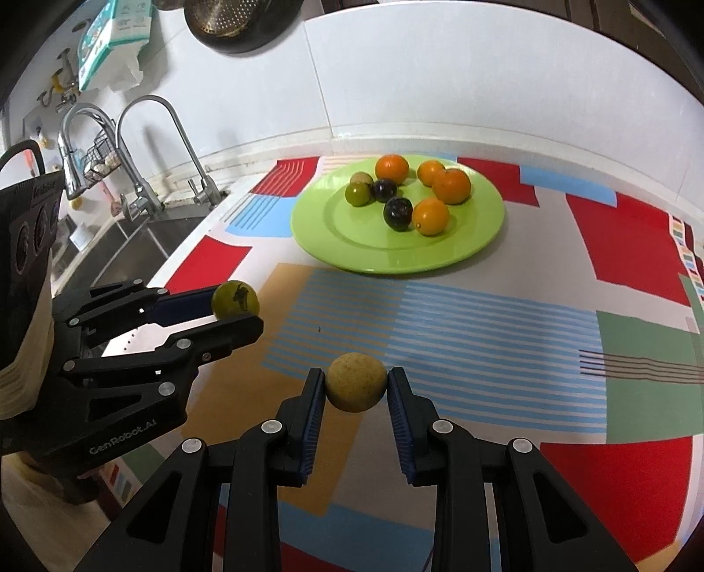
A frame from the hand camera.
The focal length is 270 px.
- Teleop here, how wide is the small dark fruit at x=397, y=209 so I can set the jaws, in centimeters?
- I'd put it at 2.5cm.
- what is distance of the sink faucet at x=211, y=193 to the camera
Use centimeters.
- 40.6cm.
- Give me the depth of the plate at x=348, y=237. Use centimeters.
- I'd estimate 25.1cm.
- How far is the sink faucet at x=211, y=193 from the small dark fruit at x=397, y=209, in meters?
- 0.363m
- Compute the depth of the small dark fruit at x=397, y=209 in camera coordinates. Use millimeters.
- Looks like 226mm.
